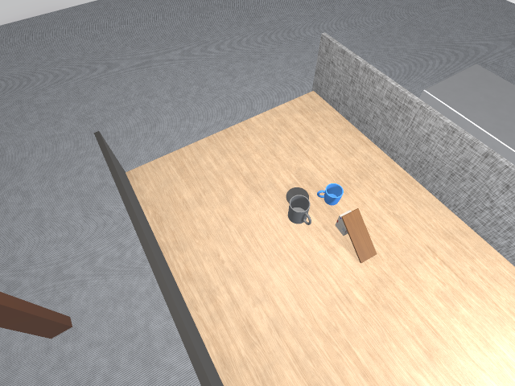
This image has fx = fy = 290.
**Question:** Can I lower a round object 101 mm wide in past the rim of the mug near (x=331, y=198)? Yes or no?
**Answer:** No.

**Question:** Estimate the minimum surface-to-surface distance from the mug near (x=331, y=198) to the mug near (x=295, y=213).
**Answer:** 74 mm.

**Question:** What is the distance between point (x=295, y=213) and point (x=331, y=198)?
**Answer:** 168 mm.

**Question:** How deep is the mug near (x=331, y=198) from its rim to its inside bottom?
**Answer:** 63 mm.

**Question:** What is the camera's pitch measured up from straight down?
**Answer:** 33 degrees.

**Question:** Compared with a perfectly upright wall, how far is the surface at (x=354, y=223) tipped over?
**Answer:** 55 degrees.

